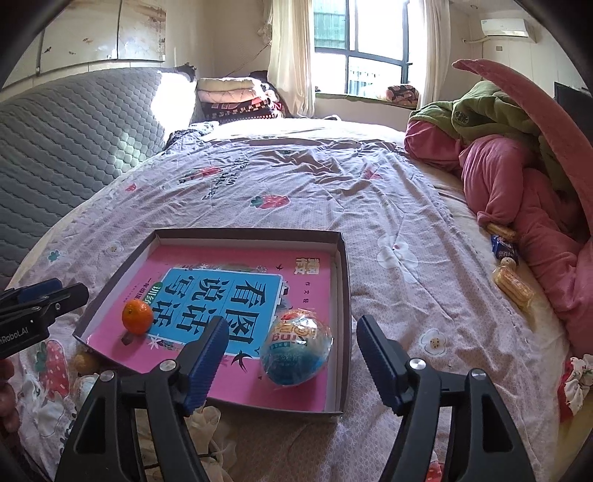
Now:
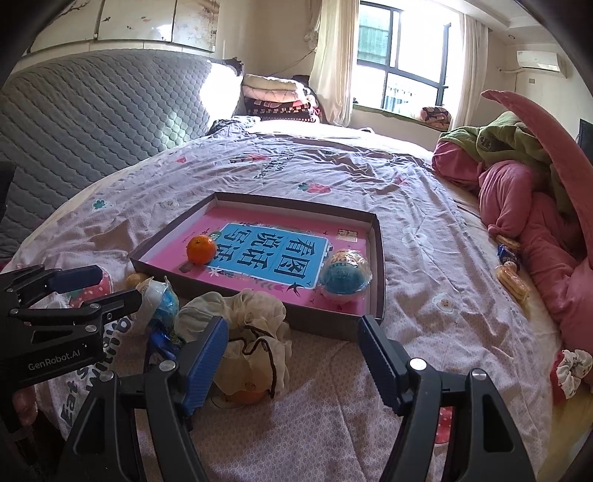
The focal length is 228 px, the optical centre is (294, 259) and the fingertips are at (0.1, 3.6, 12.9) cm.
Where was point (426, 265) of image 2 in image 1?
[410, 290]
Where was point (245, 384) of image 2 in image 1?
out of view
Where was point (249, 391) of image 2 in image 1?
out of view
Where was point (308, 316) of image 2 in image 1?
[251, 411]
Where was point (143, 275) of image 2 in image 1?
[87, 356]
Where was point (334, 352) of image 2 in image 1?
[291, 440]
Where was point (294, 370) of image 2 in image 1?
[248, 462]
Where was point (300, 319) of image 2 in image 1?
[245, 411]
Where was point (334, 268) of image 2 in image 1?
[275, 351]
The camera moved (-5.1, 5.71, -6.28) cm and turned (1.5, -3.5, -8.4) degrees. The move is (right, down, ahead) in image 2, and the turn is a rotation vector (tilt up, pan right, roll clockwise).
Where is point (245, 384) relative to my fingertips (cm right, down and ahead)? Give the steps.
In image 1: out of view, so can't triangulate
Depth by eye ≈ 13.5 cm
Right of the camera ≈ -3.3 cm
Down from the camera ≈ 8.4 cm
Offset = (right, down, depth) - fingertips = (-3.3, 8.4, 13.5) - (0.1, 3.6, 12.9) = (-3.4, 4.8, 0.6) cm
Between the fingers? no
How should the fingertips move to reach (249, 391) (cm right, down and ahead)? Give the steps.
In image 1: out of view, so can't triangulate
Depth by eye ≈ 15.0 cm
Right of the camera ≈ -3.4 cm
Down from the camera ≈ 10.0 cm
Offset = (right, down, depth) - fingertips = (-3.4, 10.0, 15.0) - (0.1, 3.6, 12.9) = (-3.5, 6.4, 2.1) cm
Between the fingers? no
